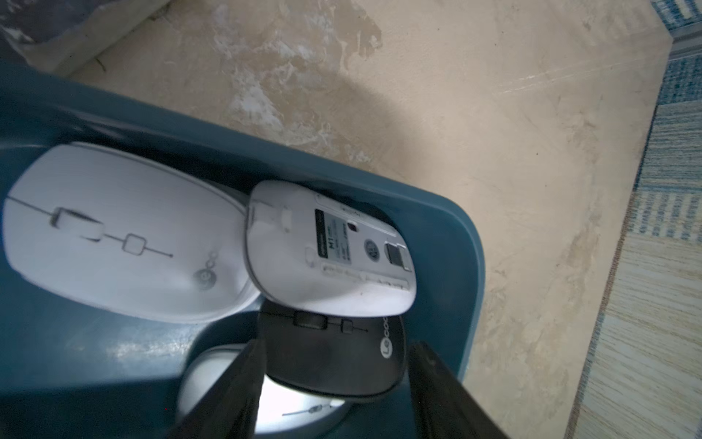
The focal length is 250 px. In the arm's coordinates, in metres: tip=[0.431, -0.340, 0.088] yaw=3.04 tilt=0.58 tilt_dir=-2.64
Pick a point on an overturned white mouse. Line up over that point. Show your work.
Overturned white mouse: pixel (327, 246)
Spot straight below the gripper: (313, 316)
Offset right in the image ≈ 0.005 m
Offset up in the image ≈ 0.034 m
Image right, in the arm's axes = (cos(yaw), sin(yaw)) = (cos(3.04), sin(3.04)) = (-0.995, 0.101)
Image up, in the arm's axes = (-sin(yaw), cos(yaw)) = (-0.101, -0.995)
Move = offset right × image right + offset up × image up = 0.005 × (-0.995, 0.101) + 0.034 × (-0.101, -0.995) = (-0.008, -0.033) m
New position = tip + move = (0.431, -0.340) + (-0.008, -0.033) = (0.423, -0.373) m
Length of the move = √((-0.008)² + (-0.033)²) = 0.034 m
Lined up before moving (within 0.02 m)? 0.034 ≥ 0.02, so no
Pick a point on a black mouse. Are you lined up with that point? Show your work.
Black mouse: pixel (330, 357)
Spot straight below the gripper: (313, 316)
Offset right in the image ≈ 0.006 m
Offset up in the image ≈ -0.018 m
Image right, in the arm's axes = (cos(yaw), sin(yaw)) = (cos(3.04), sin(3.04)) = (-0.995, 0.101)
Image up, in the arm's axes = (-sin(yaw), cos(yaw)) = (-0.101, -0.995)
Move = offset right × image right + offset up × image up = 0.006 × (-0.995, 0.101) + (-0.018) × (-0.101, -0.995) = (-0.004, 0.019) m
New position = tip + move = (0.431, -0.340) + (-0.004, 0.019) = (0.427, -0.321) m
Length of the move = √((-0.004)² + 0.019²) = 0.019 m
Lined up (within 0.02 m)? 0.019 < 0.02, so yes
